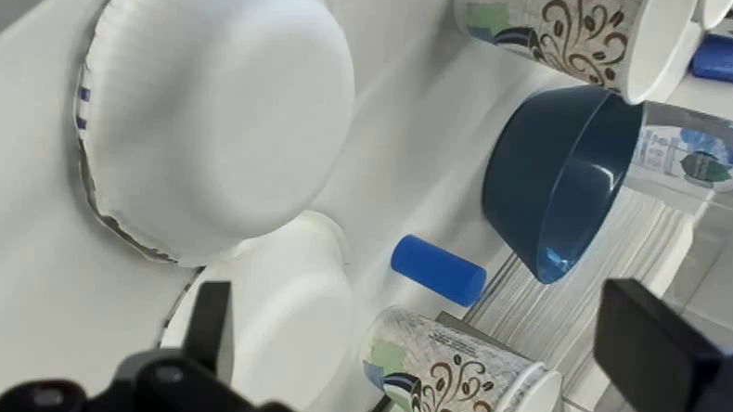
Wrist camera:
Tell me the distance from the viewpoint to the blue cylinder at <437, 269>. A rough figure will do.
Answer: About 19 in.
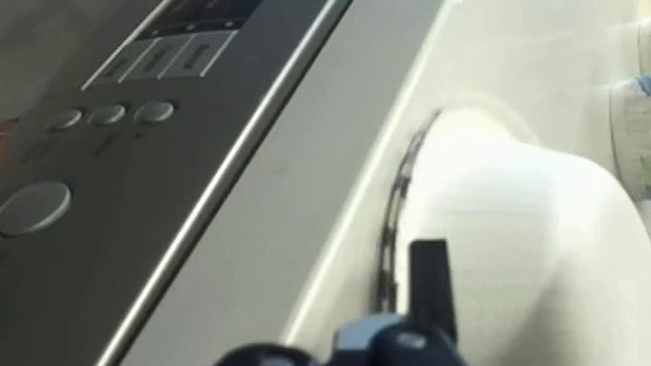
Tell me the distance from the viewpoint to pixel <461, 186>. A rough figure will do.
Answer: About 9 in.
